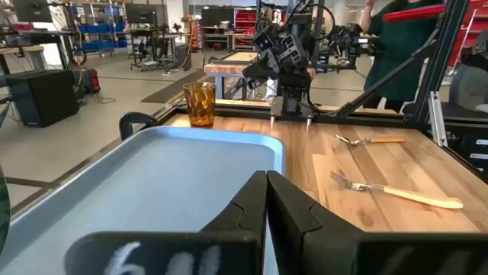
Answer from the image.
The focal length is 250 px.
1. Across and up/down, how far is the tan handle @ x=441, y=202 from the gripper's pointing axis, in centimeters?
30.4 to the right, 17.4 down
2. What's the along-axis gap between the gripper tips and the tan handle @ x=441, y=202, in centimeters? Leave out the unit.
24.1
